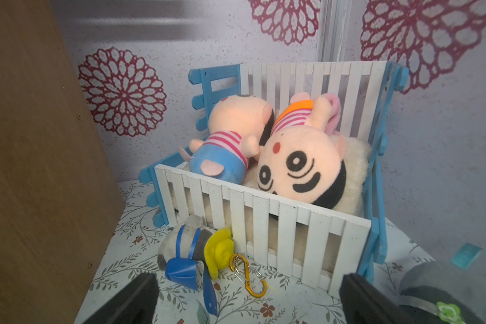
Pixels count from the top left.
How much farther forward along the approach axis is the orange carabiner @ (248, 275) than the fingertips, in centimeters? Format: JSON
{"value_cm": 10.5}

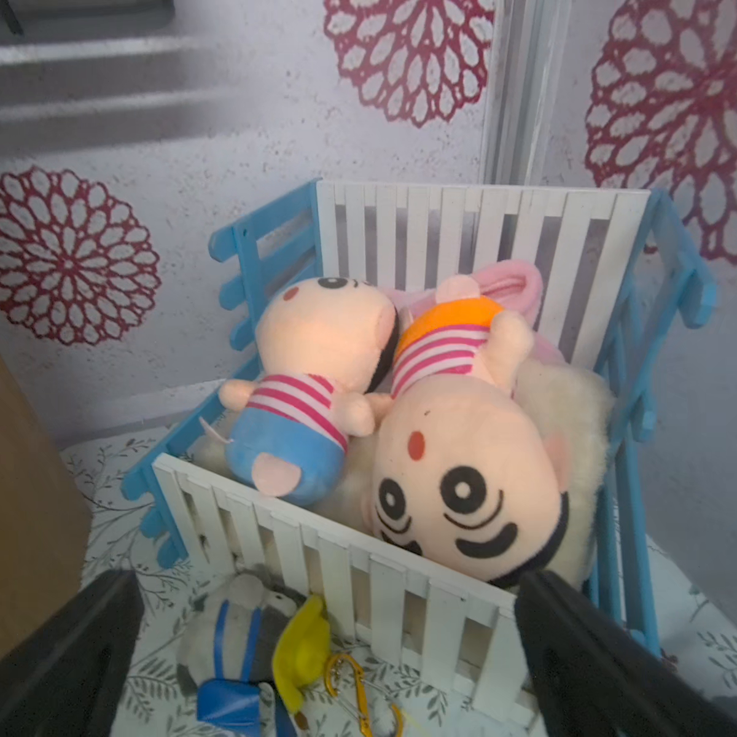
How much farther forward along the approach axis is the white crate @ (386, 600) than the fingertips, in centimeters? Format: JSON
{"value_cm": 8.9}

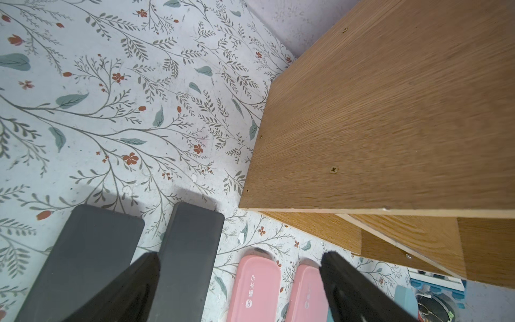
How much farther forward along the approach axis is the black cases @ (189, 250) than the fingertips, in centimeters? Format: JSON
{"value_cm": 8.6}

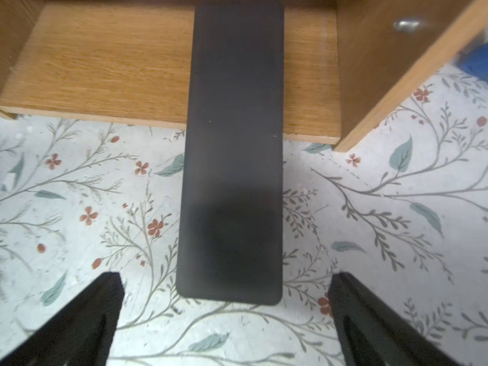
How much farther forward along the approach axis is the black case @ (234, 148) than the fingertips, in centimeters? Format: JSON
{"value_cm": 8.5}

